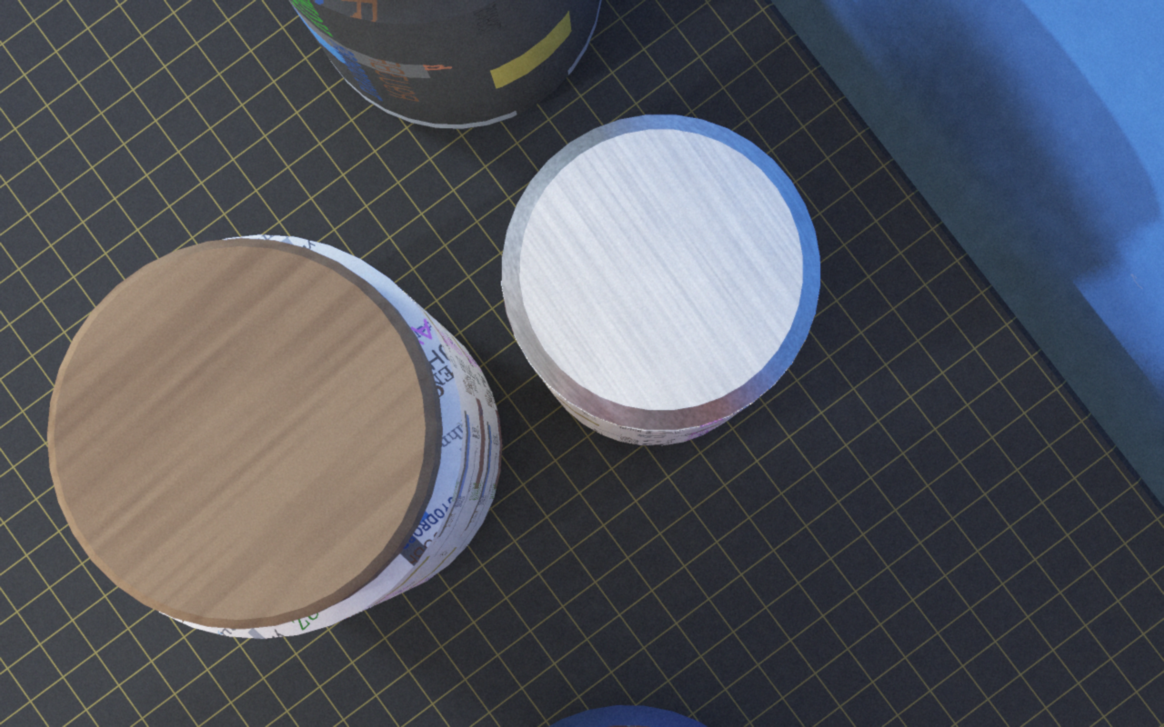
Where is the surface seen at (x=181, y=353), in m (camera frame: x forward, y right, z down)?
(0.330, -0.079, -0.002)

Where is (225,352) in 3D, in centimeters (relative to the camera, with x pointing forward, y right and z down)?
(33.0, -7.0, -0.2)

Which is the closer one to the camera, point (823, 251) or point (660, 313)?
point (660, 313)

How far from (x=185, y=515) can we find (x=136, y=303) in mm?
43

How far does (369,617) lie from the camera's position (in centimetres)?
46.0

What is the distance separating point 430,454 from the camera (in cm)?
32.8

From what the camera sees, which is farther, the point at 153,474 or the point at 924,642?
the point at 924,642

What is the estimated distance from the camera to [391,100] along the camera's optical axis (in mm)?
442

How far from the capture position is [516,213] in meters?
0.35

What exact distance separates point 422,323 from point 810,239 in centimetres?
8.2

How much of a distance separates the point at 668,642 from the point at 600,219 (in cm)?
15.7

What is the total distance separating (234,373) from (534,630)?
0.518ft

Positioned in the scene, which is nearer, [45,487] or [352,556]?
[352,556]

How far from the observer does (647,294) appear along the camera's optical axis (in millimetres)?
342

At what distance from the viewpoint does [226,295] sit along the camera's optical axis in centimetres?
33.0

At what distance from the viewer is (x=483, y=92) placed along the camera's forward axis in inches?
16.83

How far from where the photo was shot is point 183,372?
12.97 inches
